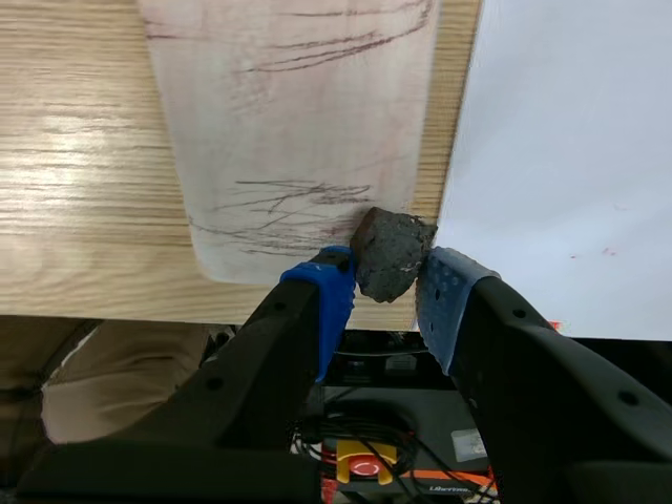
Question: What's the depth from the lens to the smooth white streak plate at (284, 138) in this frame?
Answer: Roughly 9.8 cm.

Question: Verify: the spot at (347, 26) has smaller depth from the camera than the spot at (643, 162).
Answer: yes

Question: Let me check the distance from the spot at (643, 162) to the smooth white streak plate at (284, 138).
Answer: Best guess: 9.9 cm.

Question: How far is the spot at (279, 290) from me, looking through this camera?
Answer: It's roughly 10.7 cm from the lens.

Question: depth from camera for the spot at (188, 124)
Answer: It's about 9.7 cm away.

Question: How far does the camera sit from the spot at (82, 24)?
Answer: 9.5 cm.

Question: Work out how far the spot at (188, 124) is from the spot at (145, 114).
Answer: ~2.1 cm

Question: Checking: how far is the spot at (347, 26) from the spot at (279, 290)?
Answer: Close to 6.2 cm.

